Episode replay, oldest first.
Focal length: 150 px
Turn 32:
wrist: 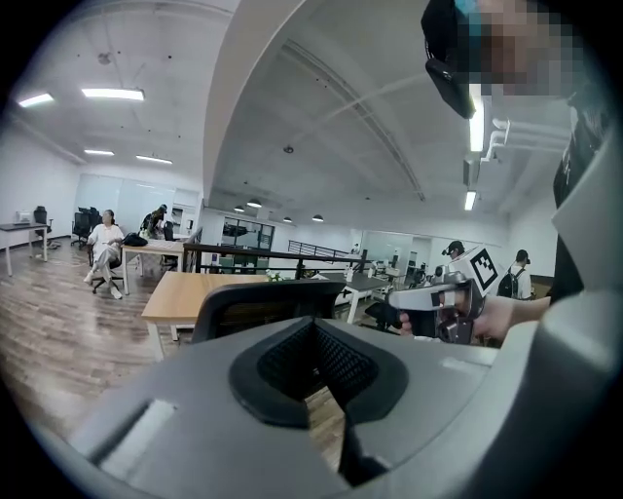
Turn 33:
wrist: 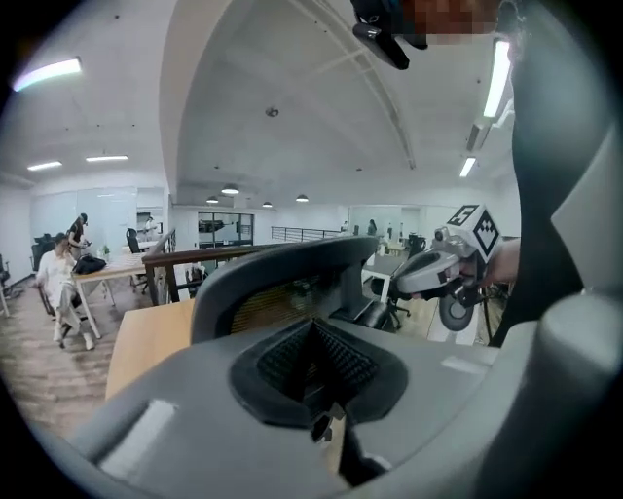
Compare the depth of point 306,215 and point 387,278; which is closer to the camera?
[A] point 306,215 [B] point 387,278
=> B
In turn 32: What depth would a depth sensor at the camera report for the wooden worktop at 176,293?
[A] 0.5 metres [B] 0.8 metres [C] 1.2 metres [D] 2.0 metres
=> B
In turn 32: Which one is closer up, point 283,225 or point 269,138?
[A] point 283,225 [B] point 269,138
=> B
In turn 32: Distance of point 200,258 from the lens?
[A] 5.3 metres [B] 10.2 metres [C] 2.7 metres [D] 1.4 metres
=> D
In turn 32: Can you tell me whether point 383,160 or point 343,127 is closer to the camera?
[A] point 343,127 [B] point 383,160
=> A
